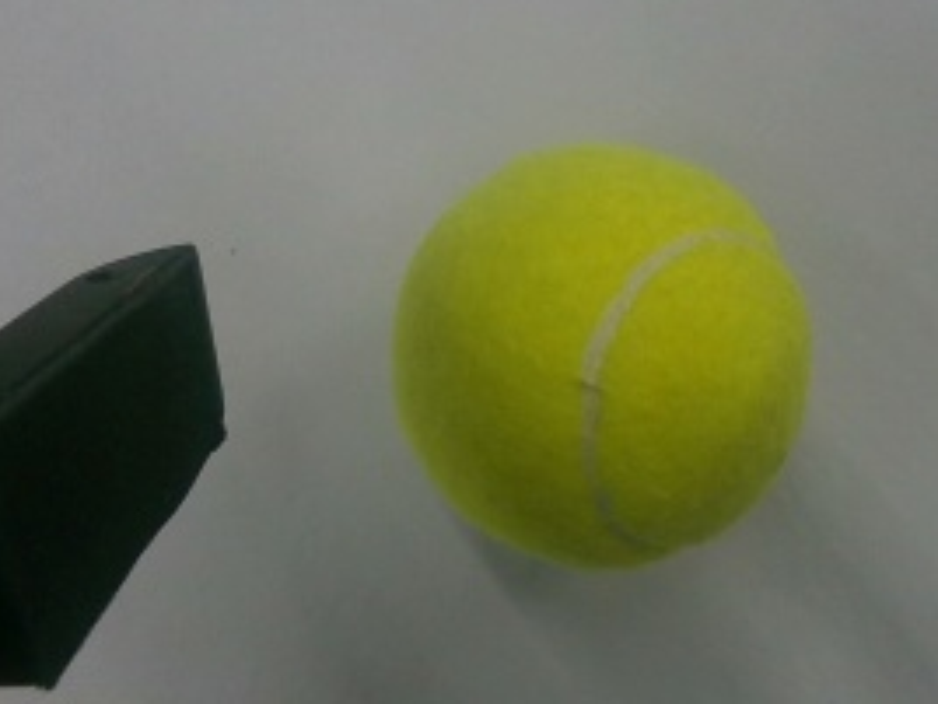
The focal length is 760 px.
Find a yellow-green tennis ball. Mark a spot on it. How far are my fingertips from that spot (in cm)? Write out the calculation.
Where the fingertips would meet: pixel (598, 327), depth ≈ 11.2 cm
Yellow-green tennis ball: pixel (603, 316), depth ≈ 9.5 cm
Ahead = object depth − fingertip depth = 9.5 − 11.2 = -1.7 cm
Right of the fingertips ≈ -0.1 cm
Down from the fingertips ≈ -0.2 cm
Distance = √(ahead² + right² + down²) = √((-1.7)² + (-0.1)² + (-0.2)²) = 1.7 cm
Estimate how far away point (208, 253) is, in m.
0.17
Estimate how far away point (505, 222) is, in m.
0.10
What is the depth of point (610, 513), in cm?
9.9
